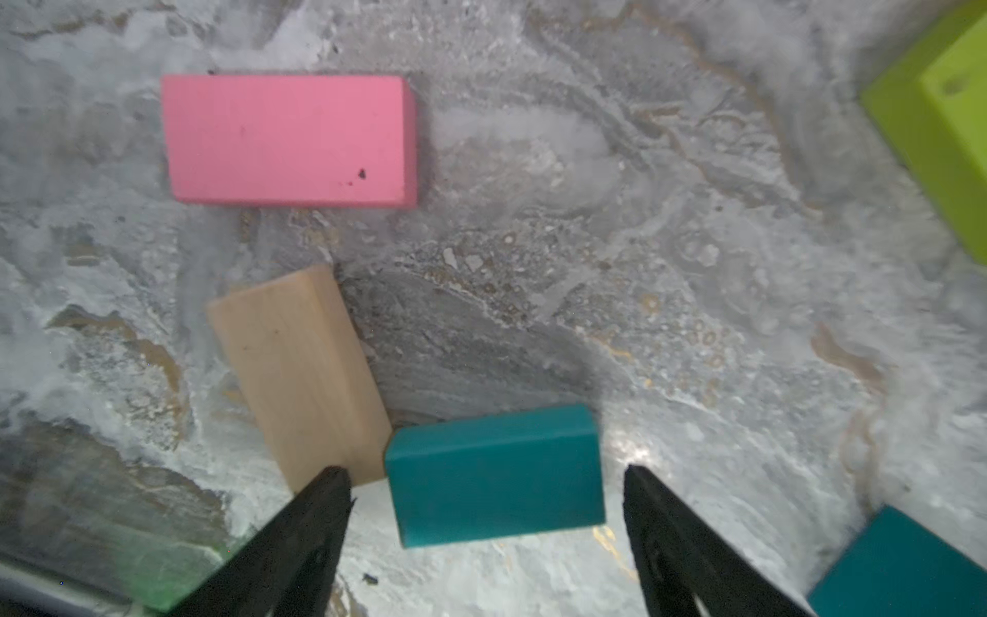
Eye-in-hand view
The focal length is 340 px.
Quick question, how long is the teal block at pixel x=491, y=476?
6 centimeters
